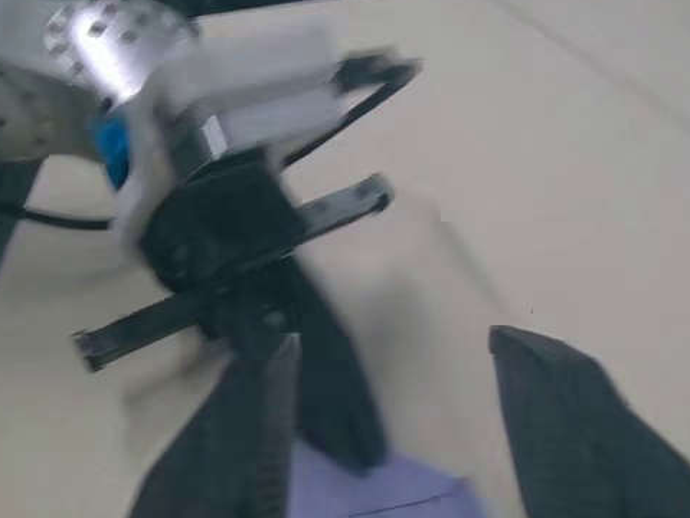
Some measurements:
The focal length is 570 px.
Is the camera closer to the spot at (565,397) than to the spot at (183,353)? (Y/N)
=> Y
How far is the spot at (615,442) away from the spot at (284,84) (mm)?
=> 122mm
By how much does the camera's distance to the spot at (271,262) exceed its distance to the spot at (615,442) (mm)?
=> 139mm
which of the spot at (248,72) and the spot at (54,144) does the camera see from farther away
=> the spot at (54,144)
